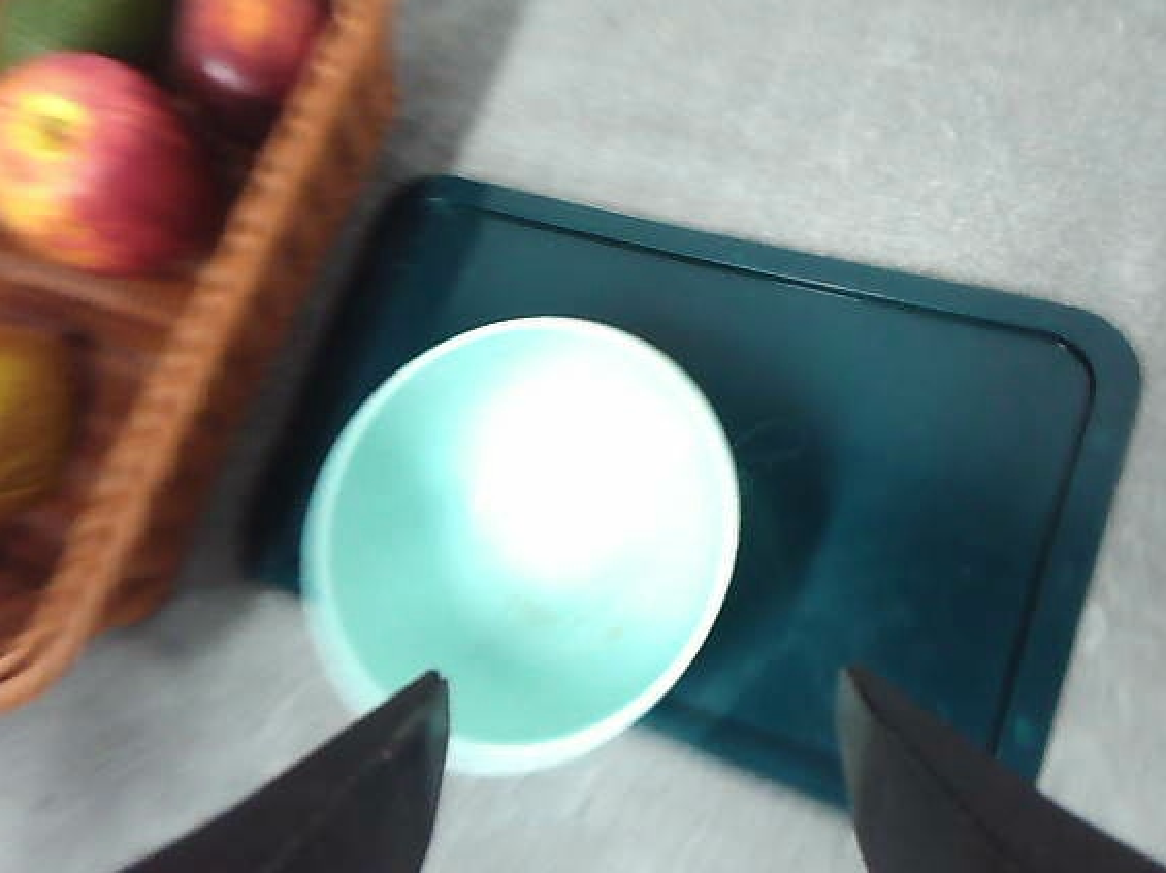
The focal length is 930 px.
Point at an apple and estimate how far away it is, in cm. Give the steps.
Position in the image: (73, 164)
Edges: (27, 246), (156, 85)
Apparent size = √((156 - 27)² + (246 - 85)²) = 206 px
Physical size ≈ 7.0 cm
Depth = focal length × physical size / apparent size = 930 × 7.0 / 206 = 31.6 cm
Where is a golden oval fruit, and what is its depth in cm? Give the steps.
Position in the image: (9, 417)
Edges: (18, 512), (24, 324)
Apparent size = √((24 - 18)² + (512 - 324)²) = 188 px
Physical size ≈ 6.5 cm
Depth = focal length × physical size / apparent size = 930 × 6.5 / 188 = 32.2 cm
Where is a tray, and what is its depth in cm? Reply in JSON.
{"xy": [933, 502], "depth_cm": 28.1}
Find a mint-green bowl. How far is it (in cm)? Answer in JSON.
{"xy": [523, 537], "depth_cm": 30.7}
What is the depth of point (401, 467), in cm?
28.0
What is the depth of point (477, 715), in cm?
25.7
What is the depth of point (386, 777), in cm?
9.9
